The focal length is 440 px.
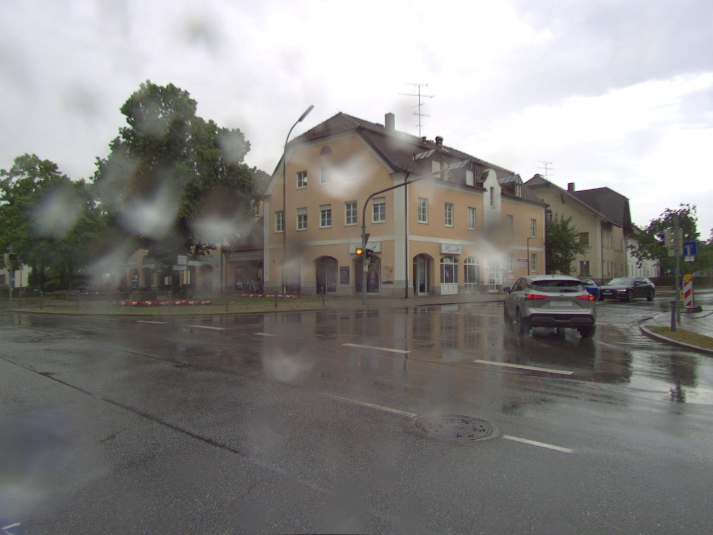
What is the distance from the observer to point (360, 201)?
99.8ft

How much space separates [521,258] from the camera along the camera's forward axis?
3978 cm

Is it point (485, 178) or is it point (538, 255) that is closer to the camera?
point (485, 178)

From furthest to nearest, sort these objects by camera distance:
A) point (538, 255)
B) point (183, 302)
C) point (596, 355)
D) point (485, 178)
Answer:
1. point (538, 255)
2. point (485, 178)
3. point (183, 302)
4. point (596, 355)

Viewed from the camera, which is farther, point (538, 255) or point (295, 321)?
point (538, 255)

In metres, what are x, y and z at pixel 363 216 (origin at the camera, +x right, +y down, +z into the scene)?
(0.44, -3.36, 30.38)

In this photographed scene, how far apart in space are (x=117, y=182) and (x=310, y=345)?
16.5 meters

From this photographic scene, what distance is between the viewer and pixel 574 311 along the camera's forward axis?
1108 cm

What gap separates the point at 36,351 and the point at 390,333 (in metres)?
22.3

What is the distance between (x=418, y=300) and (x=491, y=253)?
10.7 meters

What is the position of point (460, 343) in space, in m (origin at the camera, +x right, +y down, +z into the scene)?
(7.60, 5.40, 32.99)

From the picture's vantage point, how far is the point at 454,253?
32.4m

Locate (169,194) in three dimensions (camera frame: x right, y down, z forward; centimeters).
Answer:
(-1035, -395, 2400)

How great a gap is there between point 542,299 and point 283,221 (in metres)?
27.2

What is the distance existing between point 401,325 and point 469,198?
1176 cm

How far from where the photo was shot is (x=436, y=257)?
31176 millimetres

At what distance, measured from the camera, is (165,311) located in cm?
2070

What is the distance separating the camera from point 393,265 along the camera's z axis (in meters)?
29.0

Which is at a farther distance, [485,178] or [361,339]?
[485,178]

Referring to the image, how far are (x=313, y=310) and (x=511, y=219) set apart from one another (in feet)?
78.4

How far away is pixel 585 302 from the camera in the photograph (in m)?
11.1

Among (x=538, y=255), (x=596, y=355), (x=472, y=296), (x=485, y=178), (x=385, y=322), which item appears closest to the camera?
(x=596, y=355)

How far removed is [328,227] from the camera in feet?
105
